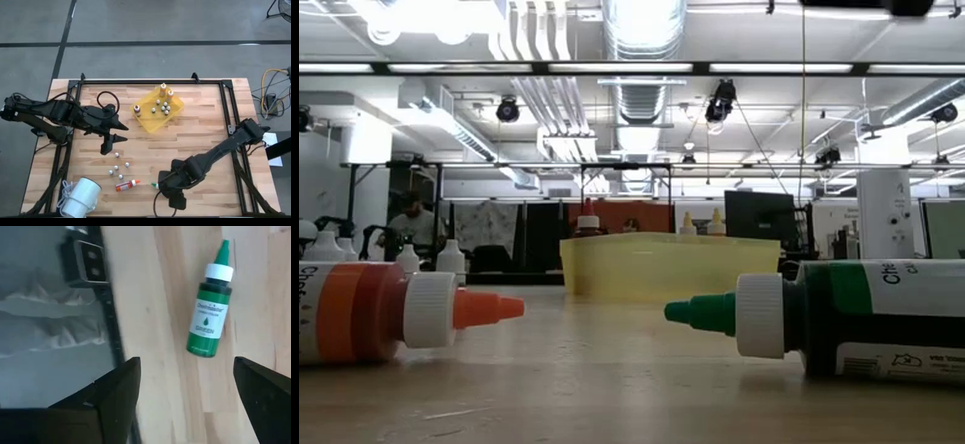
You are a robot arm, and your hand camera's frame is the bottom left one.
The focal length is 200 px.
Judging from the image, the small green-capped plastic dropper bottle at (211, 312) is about 11.9cm long.
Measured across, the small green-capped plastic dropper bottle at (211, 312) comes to 3.2cm.
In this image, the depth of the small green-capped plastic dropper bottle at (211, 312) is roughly 19.7cm.
